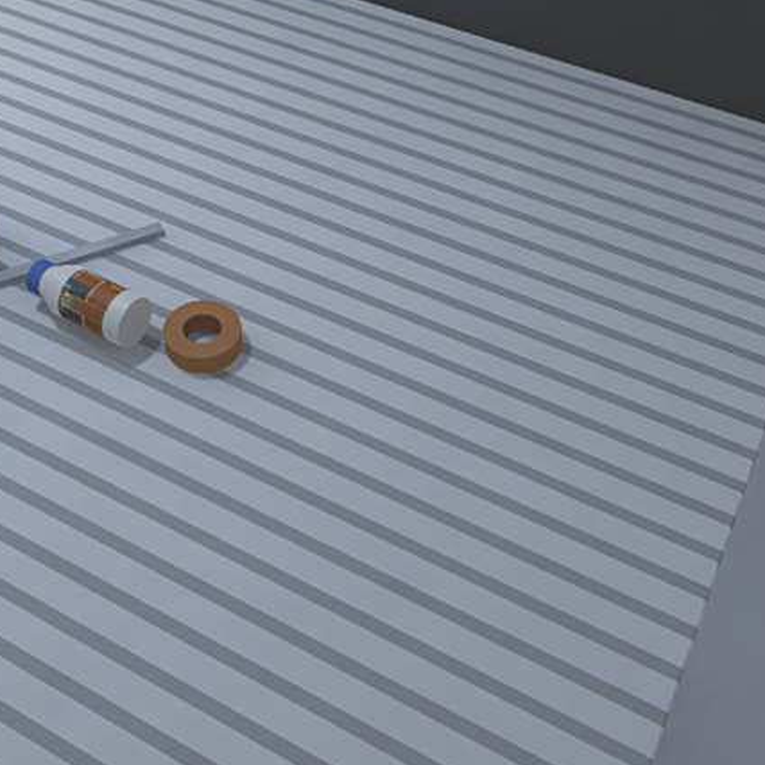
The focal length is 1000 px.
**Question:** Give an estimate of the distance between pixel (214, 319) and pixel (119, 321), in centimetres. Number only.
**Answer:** 7.9

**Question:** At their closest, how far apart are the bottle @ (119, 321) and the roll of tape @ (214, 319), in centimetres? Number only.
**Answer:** 1.6

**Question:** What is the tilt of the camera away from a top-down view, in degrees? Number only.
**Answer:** 39

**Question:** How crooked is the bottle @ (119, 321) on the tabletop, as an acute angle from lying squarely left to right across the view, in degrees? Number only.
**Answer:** 29

